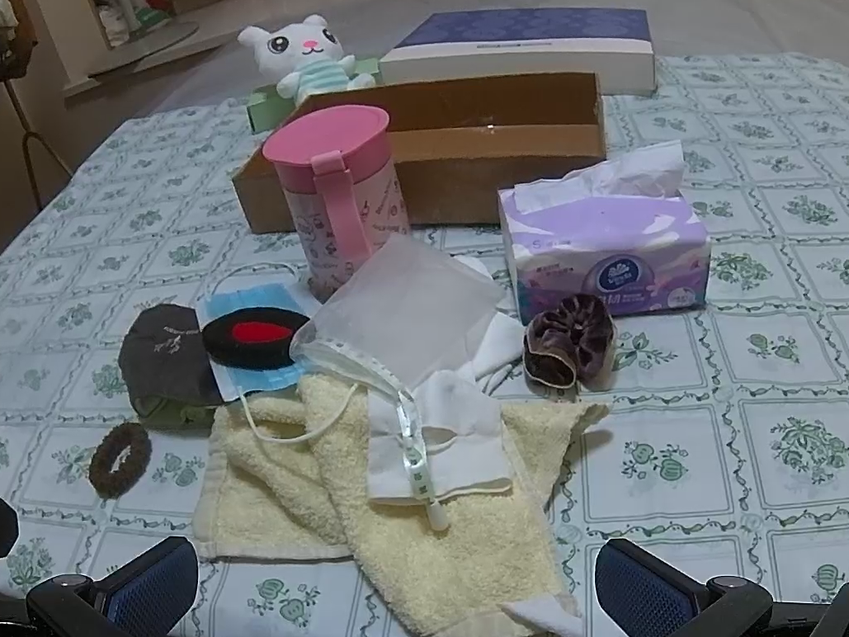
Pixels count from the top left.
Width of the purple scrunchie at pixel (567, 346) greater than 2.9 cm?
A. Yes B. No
A

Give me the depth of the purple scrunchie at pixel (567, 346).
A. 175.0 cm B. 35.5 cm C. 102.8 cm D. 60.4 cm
B

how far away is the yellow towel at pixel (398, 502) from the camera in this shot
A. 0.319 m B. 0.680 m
A

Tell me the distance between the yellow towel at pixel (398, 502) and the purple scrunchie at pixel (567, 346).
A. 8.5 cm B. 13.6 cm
B

